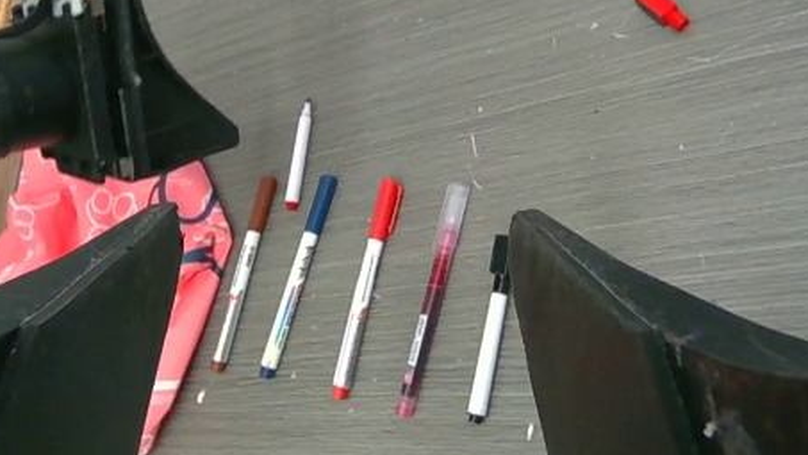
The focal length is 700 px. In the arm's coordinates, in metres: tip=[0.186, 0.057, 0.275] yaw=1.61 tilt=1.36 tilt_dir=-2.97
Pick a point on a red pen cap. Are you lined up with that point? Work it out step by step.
Red pen cap: pixel (391, 191)
Where the gripper would land if lowered vertically: (624, 366)
Offset right in the picture ≈ -0.127 m
Offset up in the picture ≈ 0.117 m
Picture right, in the arm's axes = (cos(yaw), sin(yaw)) = (cos(1.61), sin(1.61)) = (-0.039, 0.999)
Picture up, in the arm's axes = (-sin(yaw), cos(yaw)) = (-0.999, -0.039)
Move = offset right × picture right + offset up × picture up = -0.127 × (-0.039, 0.999) + 0.117 × (-0.999, -0.039) = (-0.112, -0.131) m
New position = tip + move = (0.186, 0.057) + (-0.112, -0.131) = (0.074, -0.074) m
Distance to move = √((-0.112)² + (-0.131)²) = 0.172 m
Lined up (within 0.02 m)? 0.172 ≥ 0.02, so no
